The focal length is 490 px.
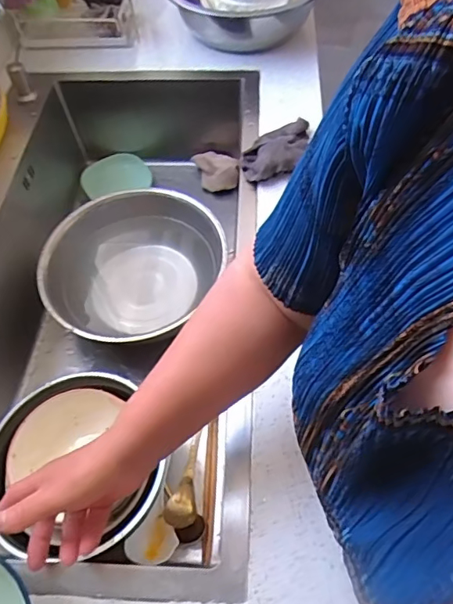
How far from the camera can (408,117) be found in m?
0.207

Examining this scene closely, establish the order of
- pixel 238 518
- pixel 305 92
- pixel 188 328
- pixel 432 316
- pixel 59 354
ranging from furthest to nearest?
1. pixel 305 92
2. pixel 59 354
3. pixel 238 518
4. pixel 188 328
5. pixel 432 316

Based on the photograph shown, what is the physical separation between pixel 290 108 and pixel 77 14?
452 mm

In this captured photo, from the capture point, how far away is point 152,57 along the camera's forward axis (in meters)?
0.919

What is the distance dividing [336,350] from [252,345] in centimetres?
13.5

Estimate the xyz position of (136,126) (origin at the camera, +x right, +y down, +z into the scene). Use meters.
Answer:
(-0.189, -0.370, 1.016)

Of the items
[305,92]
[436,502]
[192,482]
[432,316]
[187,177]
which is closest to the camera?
[432,316]

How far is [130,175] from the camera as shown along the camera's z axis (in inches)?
40.54

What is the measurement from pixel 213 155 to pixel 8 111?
14.79 inches

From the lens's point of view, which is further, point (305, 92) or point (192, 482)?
point (305, 92)

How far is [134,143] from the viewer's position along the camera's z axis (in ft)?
3.437

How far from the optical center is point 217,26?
2.836 feet

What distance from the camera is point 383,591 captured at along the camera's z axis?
11.62 inches

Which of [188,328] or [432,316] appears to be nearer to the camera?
[432,316]

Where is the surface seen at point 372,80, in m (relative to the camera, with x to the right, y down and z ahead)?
(0.065, -0.099, 0.211)

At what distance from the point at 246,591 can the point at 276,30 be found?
883 millimetres

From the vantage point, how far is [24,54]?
925mm

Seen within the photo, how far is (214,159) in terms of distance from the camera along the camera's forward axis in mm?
971

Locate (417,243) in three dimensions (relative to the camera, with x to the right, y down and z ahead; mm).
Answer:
(89, -27, 224)

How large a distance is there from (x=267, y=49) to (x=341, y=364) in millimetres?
820

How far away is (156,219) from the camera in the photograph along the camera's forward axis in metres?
0.872

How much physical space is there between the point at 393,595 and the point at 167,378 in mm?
216

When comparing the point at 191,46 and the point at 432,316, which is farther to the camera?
the point at 191,46
